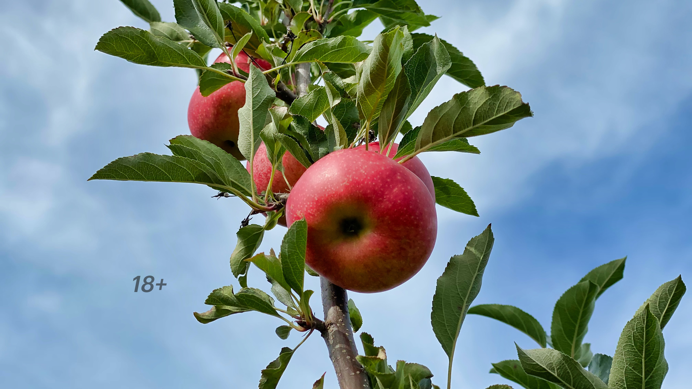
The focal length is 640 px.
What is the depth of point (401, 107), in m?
0.341
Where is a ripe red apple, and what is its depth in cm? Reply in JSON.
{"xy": [365, 219], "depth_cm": 31.5}
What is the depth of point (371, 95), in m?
0.335
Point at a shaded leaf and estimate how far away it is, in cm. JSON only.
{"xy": [459, 290], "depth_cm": 33.8}
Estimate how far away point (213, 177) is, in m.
0.346
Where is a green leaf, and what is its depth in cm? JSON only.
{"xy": [160, 171], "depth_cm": 32.6}
